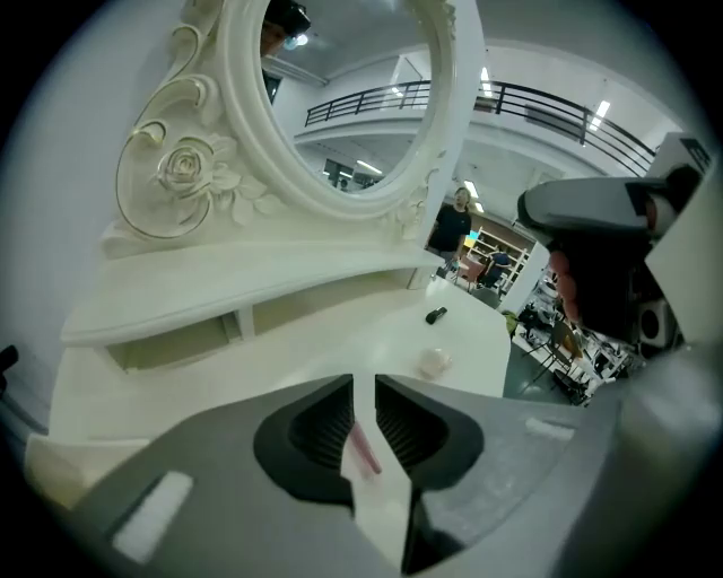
[INFO] sensor-to-surface at (455, 150) distance: 22 inches
[INFO] the surface at (379, 213) depth: 14 inches
[INFO] foreground pick, the surface at (486, 204) vs the surface at (477, 332): the surface at (477, 332)
[INFO] distance from camera to the surface at (424, 295): 18 inches
